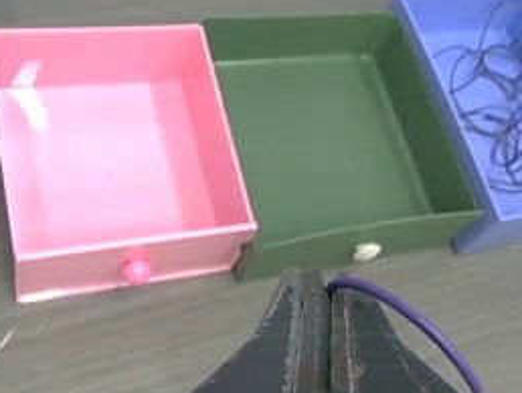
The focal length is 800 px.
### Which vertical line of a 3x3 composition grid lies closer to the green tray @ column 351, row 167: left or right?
Right.

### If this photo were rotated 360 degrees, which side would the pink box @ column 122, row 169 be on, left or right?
Left.

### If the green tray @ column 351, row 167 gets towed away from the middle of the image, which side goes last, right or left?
Left.

